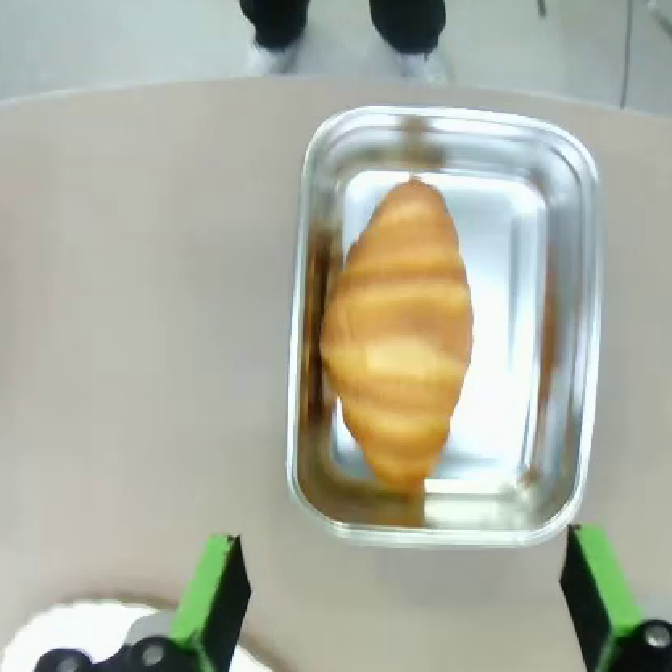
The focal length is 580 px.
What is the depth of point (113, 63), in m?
1.153
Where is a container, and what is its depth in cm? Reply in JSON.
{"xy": [516, 179], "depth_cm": 27.6}
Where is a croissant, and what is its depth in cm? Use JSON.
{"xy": [395, 345], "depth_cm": 24.2}
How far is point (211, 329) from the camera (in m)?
0.289
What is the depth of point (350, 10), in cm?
113.7
